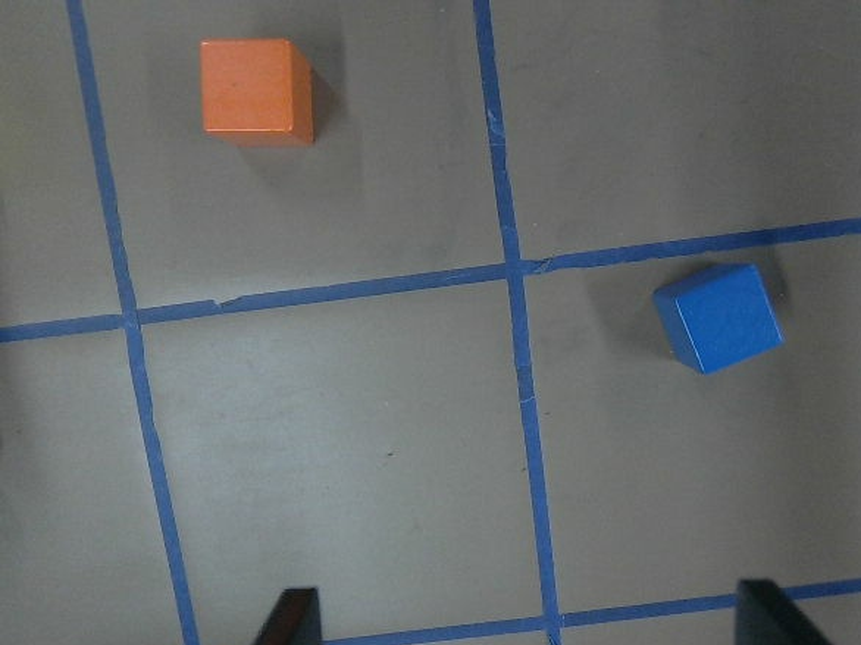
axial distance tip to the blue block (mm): 231
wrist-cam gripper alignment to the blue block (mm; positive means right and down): [+124, -54]
